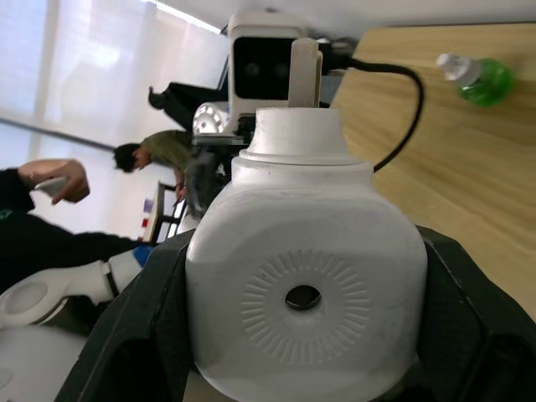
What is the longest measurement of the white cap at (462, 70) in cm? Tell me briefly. Maybe 4.2 cm.
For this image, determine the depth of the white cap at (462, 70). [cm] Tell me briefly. Maybe 32.4 cm.
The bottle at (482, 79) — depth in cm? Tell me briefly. 33.2 cm, roughly.
